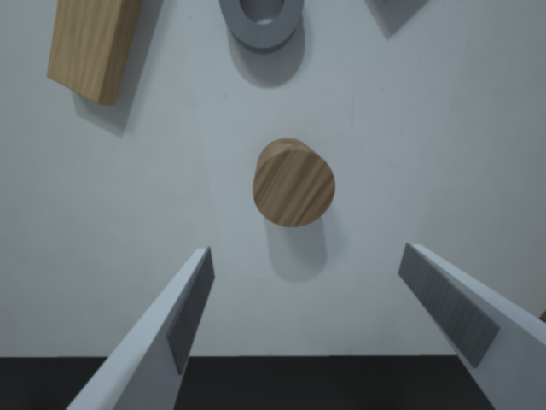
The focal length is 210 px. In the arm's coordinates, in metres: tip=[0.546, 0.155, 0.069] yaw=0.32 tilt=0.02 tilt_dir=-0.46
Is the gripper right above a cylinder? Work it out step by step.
Cylinder: at (292, 184)
Going straight down, the gripper lands at: (291, 200)
Error right in the picture ≈ 0.001 m
Error up in the picture ≈ 0.012 m
Picture right, in the arm's axes = (cos(yaw), sin(yaw)) = (cos(0.32), sin(0.32)) = (0.949, 0.315)
Picture up, in the arm's axes = (-sin(yaw), cos(yaw)) = (-0.315, 0.949)
Move = error right · picture right + error up · picture up = 0.001 · (0.949, 0.315) + 0.012 · (-0.315, 0.949) = (-0.003, 0.012) m
Target = tip + move = (0.546, 0.155) + (-0.003, 0.012) = (0.543, 0.167) m
Length of the move = √((-0.003)² + 0.012²) = 0.012 m
Lined up (within 0.02 m)? 0.012 < 0.02, so yes
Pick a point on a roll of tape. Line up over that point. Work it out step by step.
Roll of tape: at (264, 33)
Going straight down, the gripper lands at: (291, 200)
Error right in the picture ≈ -0.017 m
Error up in the picture ≈ 0.113 m
Picture right, in the arm's axes = (cos(yaw), sin(yaw)) = (cos(0.32), sin(0.32)) = (0.949, 0.315)
Picture up, in the arm's axes = (-sin(yaw), cos(yaw)) = (-0.315, 0.949)
Move = error right · picture right + error up · picture up = -0.017 · (0.949, 0.315) + 0.113 · (-0.315, 0.949) = (-0.052, 0.102) m
Target = tip + move = (0.546, 0.155) + (-0.052, 0.102) = (0.494, 0.257) m
Length of the move = √((-0.052)² + 0.102²) = 0.114 m
Already lined up (within 0.02 m)? 0.114 ≥ 0.02, so no
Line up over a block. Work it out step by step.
Block: at (92, 46)
Going straight down, the gripper lands at: (291, 200)
Error right in the picture ≈ -0.143 m
Error up in the picture ≈ 0.105 m
Picture right, in the arm's axes = (cos(yaw), sin(yaw)) = (cos(0.32), sin(0.32)) = (0.949, 0.315)
Picture up, in the arm's axes = (-sin(yaw), cos(yaw)) = (-0.315, 0.949)
Move = error right · picture right + error up · picture up = -0.143 · (0.949, 0.315) + 0.105 · (-0.315, 0.949) = (-0.169, 0.055) m
Target = tip + move = (0.546, 0.155) + (-0.169, 0.055) = (0.377, 0.210) m
Length of the move = √((-0.169)² + 0.055²) = 0.178 m
Already lined up (within 0.02 m)? 0.178 ≥ 0.02, so no
